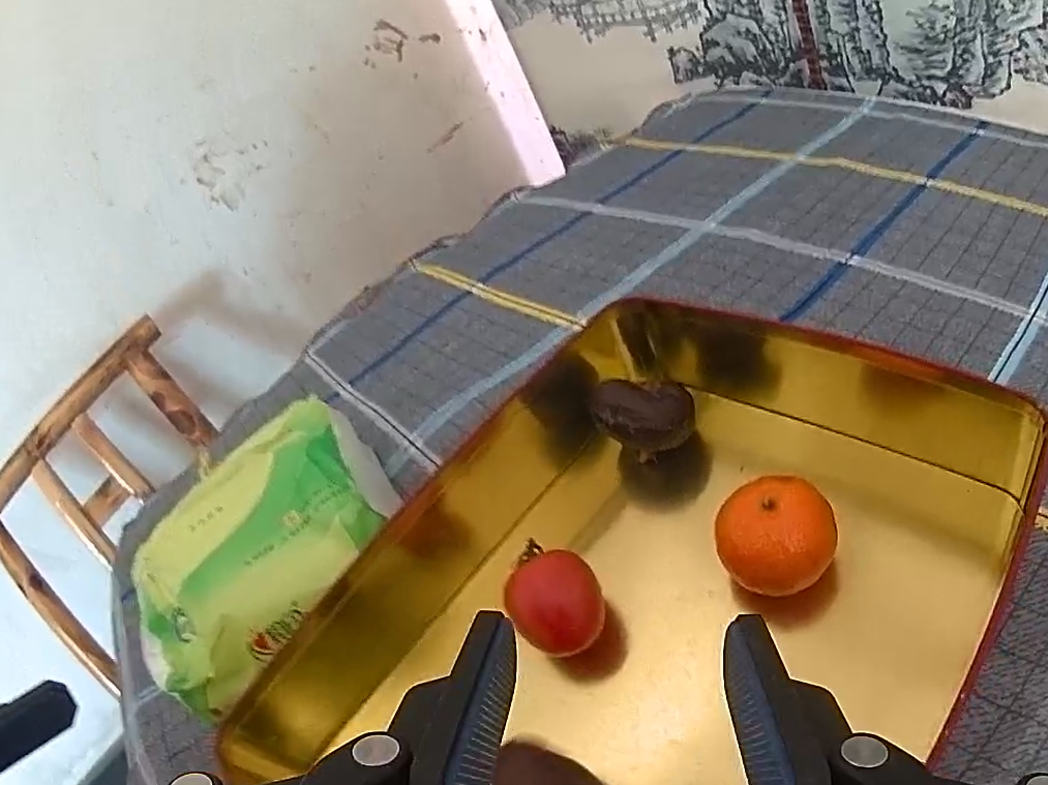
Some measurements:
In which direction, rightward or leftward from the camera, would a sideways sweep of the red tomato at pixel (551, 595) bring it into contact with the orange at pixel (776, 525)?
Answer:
rightward
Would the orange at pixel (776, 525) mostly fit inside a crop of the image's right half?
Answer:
yes
